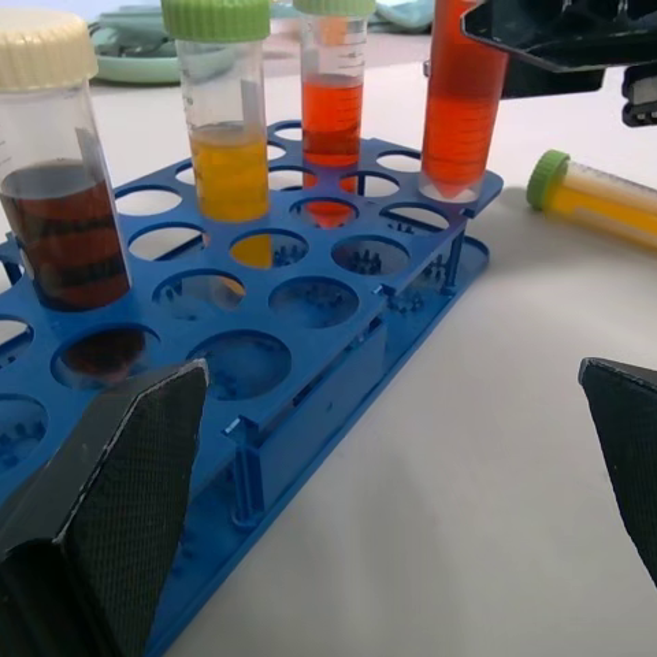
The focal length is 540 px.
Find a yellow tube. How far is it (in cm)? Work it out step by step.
Location: (641, 211)
Opposite edges: (628, 241), (648, 187)
Span in pixels = sqrt((648 - 628)^2 + (241 - 187)^2) = 58 px
Physical span ≈ 3.2 cm
Distance from the camera = focal length * physical span / span in pixels = 540 * 3.2 / 58 = 29.8 cm
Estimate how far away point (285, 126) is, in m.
0.307
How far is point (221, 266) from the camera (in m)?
0.184
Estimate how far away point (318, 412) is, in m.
0.158
